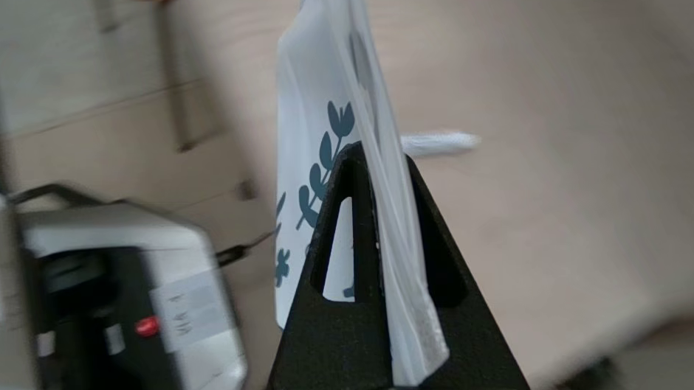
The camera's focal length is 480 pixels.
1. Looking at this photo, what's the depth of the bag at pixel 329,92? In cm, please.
15.0cm
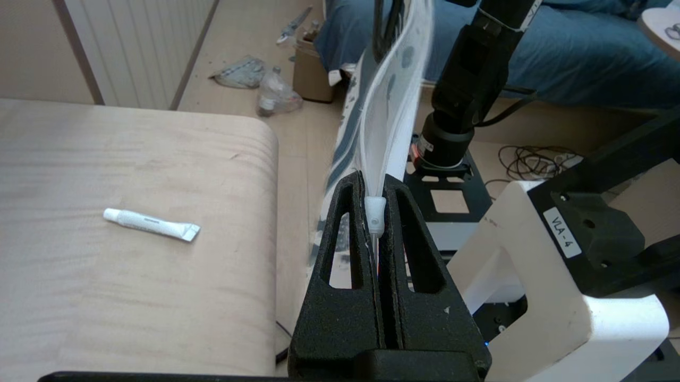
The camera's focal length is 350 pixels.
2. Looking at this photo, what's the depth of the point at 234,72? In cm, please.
170.8cm
